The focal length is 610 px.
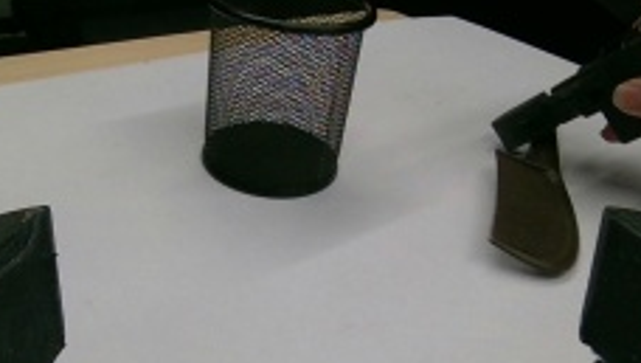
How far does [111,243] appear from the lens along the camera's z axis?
287mm

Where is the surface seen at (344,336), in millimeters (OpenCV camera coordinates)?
(10, 67, 260)

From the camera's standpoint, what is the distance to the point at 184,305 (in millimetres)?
260

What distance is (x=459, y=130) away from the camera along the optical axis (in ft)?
1.514

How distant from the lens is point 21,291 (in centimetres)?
8.0

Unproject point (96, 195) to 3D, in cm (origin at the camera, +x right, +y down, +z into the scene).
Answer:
(-12.0, 0.8, 32.0)

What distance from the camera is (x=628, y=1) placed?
0.360 meters

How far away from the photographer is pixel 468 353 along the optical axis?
264 millimetres

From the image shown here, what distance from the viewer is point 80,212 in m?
0.305

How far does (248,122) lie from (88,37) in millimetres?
879

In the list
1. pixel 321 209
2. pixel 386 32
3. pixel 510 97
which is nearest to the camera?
pixel 321 209

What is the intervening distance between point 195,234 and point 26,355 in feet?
0.734

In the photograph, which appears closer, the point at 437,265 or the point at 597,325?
the point at 597,325

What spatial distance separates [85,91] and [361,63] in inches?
9.41

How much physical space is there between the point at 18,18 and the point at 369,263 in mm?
1158

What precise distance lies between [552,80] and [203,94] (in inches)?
13.06

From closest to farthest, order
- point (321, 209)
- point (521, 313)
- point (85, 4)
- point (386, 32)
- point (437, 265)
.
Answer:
1. point (521, 313)
2. point (437, 265)
3. point (321, 209)
4. point (386, 32)
5. point (85, 4)

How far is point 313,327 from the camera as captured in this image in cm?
26.2

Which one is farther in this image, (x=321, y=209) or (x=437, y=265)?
(x=321, y=209)

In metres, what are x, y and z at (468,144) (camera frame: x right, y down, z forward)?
(0.103, -0.025, 0.442)

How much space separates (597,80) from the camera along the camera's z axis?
0.376 m

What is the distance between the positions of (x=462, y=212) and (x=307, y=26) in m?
0.146

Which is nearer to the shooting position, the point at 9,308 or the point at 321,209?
the point at 9,308
